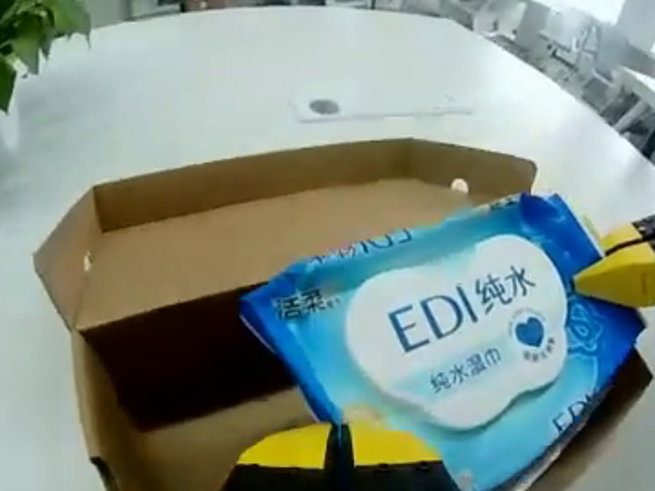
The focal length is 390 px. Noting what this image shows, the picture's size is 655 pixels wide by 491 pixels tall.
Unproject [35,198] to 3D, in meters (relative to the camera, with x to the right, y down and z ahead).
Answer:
(-0.312, -0.052, 0.323)

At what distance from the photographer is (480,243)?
6.68 inches

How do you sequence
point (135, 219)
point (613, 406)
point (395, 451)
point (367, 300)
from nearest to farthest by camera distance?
1. point (395, 451)
2. point (367, 300)
3. point (613, 406)
4. point (135, 219)

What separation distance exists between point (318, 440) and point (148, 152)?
1.273 feet

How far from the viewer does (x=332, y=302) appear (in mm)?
150

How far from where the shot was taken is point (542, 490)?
0.441ft

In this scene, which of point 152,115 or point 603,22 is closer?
point 152,115

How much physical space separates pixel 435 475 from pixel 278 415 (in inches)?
6.69

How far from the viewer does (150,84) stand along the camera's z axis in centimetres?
50.1

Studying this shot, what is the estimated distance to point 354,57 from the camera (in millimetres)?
647

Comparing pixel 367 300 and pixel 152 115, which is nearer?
pixel 367 300

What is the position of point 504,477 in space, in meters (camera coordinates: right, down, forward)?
(0.067, 0.089, 0.117)

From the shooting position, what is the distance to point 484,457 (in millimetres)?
121

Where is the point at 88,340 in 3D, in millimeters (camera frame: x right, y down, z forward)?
(-116, 45, 156)

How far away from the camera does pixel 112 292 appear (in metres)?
0.18

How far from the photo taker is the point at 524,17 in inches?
144.39

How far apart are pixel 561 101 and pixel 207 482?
0.93 m

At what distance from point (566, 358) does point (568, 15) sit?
16.484 feet

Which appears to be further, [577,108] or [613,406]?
[577,108]

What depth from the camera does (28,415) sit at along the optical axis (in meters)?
0.19

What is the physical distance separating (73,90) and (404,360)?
63.2cm

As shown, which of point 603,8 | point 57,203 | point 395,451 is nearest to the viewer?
point 395,451

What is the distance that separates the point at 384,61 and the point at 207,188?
50.2cm
